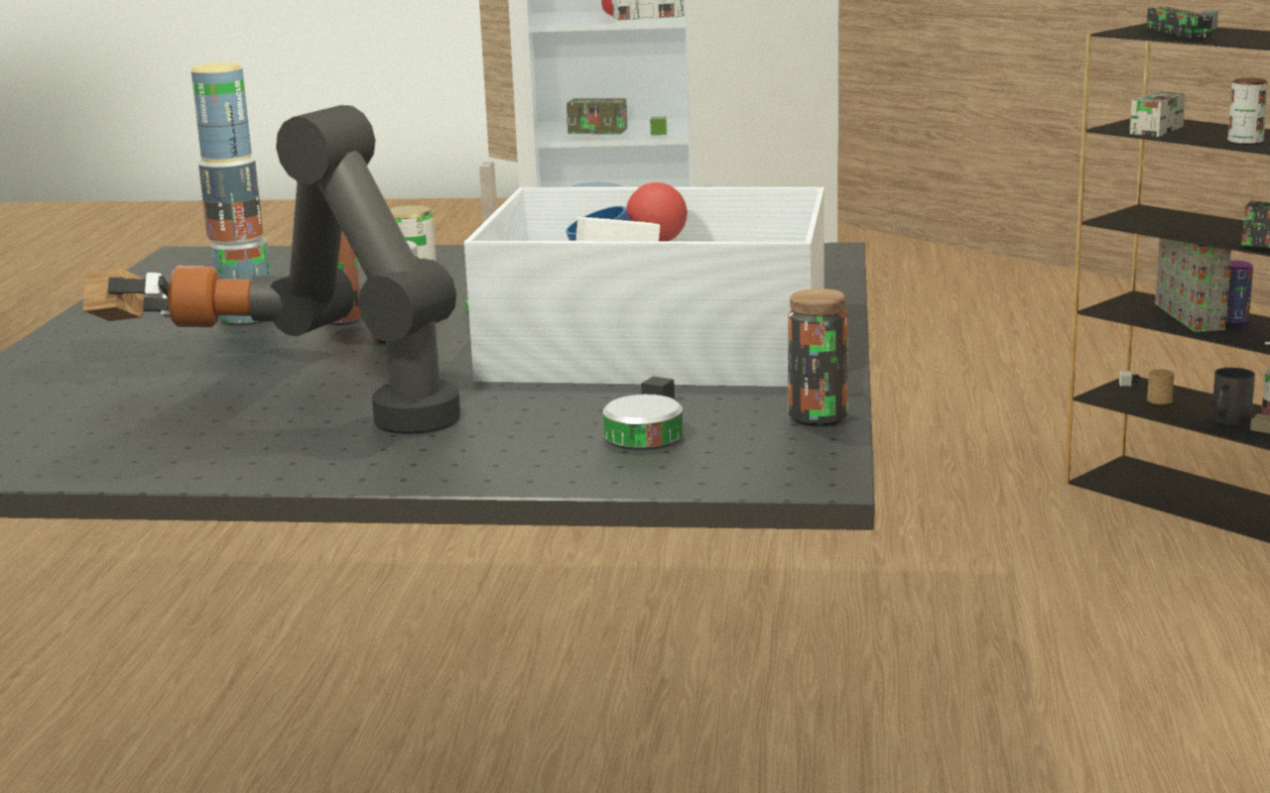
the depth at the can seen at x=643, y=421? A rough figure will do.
Around 1.8 meters.
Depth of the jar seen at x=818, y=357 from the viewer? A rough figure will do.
1.8 meters, roughly.
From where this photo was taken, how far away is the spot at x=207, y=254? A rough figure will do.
Roughly 2.7 meters from the viewpoint.
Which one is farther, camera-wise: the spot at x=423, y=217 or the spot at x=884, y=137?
Looks like the spot at x=884, y=137.
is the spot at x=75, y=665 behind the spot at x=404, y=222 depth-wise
yes
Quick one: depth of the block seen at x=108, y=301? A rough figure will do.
Roughly 2.1 meters from the viewpoint.
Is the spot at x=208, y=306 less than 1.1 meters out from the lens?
no
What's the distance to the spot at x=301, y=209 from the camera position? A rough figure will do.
Maybe 2.0 meters.
